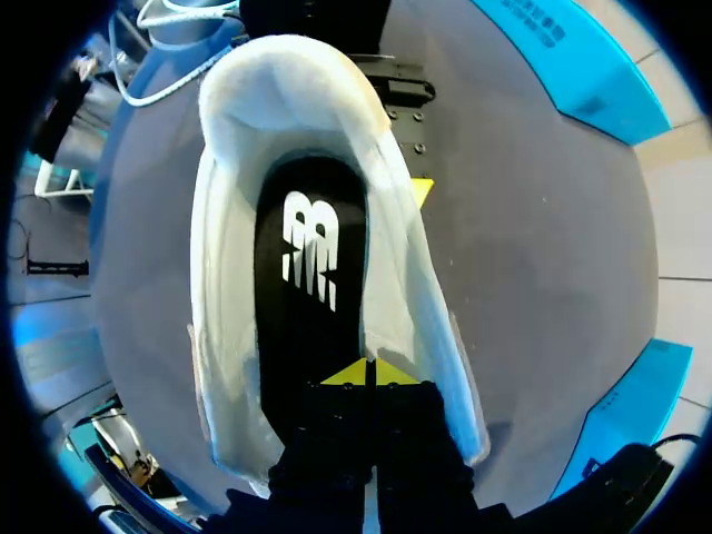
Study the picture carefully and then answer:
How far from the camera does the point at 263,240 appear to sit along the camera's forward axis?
111 mm

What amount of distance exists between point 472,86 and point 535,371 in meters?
0.280

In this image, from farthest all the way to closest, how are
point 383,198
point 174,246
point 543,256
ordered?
point 543,256 → point 174,246 → point 383,198

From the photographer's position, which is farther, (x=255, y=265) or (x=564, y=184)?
(x=564, y=184)

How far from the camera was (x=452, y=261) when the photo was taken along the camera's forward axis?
0.521 ft

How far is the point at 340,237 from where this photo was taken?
0.374 feet

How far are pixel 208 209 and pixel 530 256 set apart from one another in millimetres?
213

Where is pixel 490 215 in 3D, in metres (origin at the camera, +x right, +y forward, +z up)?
(0.091, 0.160, 0.045)

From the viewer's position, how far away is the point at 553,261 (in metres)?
0.165

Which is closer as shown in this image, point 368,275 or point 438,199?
point 368,275

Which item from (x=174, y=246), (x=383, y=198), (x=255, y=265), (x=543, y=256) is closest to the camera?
(x=383, y=198)

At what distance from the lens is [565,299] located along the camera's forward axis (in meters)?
0.168

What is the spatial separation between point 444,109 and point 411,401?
208 mm

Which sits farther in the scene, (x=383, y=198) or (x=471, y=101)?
(x=471, y=101)

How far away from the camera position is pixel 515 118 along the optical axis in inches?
6.34

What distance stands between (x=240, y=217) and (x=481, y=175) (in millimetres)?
168

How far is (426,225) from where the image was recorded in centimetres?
15.7

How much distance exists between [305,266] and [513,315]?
0.160m

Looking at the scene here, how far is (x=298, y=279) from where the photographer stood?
11.5 centimetres

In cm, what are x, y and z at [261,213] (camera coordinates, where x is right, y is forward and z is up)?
(-5.7, 10.9, 3.1)

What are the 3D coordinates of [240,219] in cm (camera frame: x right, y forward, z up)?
(-5.7, 8.8, 2.3)

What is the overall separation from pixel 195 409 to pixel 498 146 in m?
0.368

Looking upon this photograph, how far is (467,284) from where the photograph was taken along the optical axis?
16.0 centimetres
